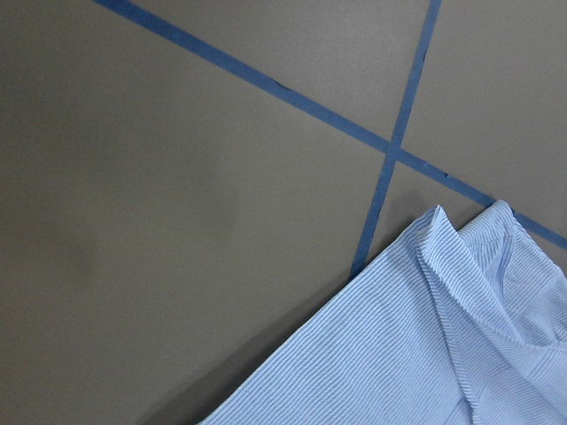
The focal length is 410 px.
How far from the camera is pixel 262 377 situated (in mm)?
240

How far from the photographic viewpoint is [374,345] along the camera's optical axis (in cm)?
27.1

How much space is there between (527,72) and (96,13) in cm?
33.2

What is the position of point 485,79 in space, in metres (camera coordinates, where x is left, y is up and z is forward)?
(-0.160, 0.108, 0.327)

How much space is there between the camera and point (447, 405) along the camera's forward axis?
0.984 ft

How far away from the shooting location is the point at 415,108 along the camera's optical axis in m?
0.297

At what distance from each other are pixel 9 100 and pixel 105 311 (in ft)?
0.384

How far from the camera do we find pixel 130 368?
222 mm

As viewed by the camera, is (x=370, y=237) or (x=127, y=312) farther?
(x=370, y=237)

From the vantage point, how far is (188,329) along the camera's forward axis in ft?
0.768

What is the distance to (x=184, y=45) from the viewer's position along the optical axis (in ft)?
0.776

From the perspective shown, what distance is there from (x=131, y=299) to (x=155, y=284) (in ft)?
0.047

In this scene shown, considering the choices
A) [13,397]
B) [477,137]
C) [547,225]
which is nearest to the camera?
[13,397]

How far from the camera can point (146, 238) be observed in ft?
0.743

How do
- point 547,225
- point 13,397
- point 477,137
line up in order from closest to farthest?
1. point 13,397
2. point 477,137
3. point 547,225

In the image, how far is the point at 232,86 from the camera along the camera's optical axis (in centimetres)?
24.6

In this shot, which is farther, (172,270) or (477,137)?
(477,137)

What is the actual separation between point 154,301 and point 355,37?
21.3 centimetres

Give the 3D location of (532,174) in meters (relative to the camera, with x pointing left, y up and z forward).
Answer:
(-0.208, 0.034, 0.343)

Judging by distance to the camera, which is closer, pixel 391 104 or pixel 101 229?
pixel 101 229

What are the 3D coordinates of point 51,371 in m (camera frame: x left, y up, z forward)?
(0.118, -0.079, 0.208)

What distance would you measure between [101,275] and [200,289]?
0.053 meters

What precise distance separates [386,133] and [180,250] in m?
0.161
